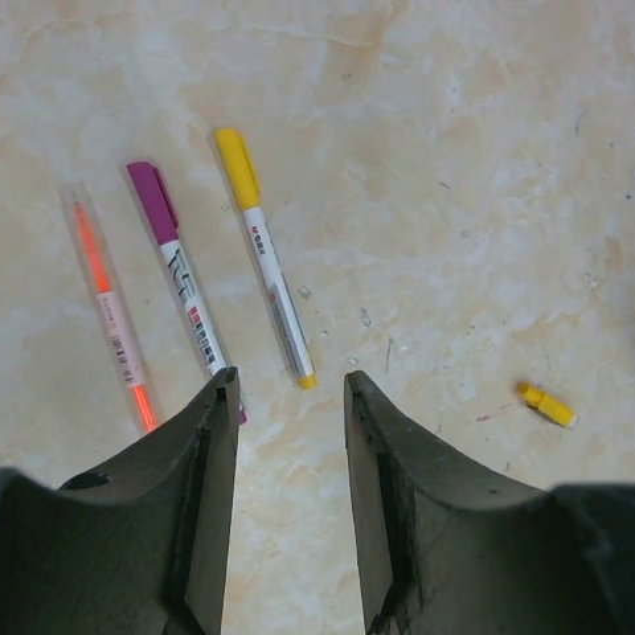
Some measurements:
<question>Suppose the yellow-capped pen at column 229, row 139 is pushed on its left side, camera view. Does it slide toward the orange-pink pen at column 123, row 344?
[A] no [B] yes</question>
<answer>[A] no</answer>
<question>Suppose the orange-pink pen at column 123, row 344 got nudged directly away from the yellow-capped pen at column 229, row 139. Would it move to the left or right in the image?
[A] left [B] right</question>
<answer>[A] left</answer>
